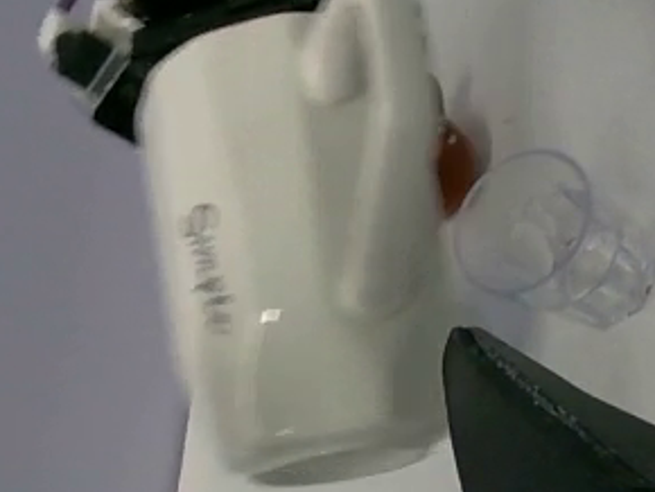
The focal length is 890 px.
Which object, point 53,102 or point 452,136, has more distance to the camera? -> point 53,102
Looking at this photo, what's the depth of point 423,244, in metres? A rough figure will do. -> 0.21 m
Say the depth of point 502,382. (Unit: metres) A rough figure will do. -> 0.12 m
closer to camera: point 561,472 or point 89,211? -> point 561,472
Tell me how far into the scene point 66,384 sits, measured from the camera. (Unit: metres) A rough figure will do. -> 0.69 m
